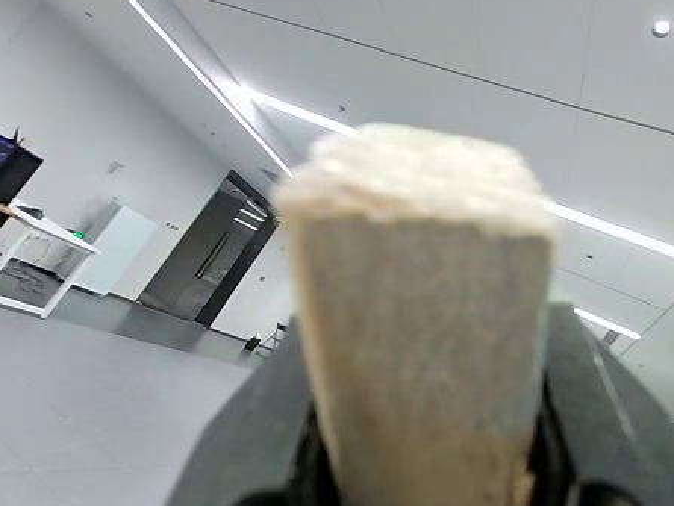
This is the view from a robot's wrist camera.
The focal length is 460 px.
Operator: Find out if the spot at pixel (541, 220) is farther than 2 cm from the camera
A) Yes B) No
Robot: A
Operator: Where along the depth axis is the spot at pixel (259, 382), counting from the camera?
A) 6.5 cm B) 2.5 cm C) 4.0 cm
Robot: A
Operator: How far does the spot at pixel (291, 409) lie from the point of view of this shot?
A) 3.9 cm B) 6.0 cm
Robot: B
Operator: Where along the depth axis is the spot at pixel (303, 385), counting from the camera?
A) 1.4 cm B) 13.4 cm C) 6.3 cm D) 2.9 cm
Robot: C
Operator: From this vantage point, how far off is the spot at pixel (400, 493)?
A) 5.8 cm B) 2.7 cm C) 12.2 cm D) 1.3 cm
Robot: A
